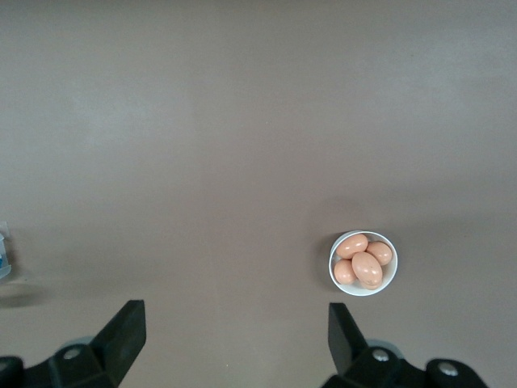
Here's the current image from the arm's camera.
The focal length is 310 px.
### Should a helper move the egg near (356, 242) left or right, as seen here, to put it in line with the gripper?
Left.

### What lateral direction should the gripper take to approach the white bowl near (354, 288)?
Right.

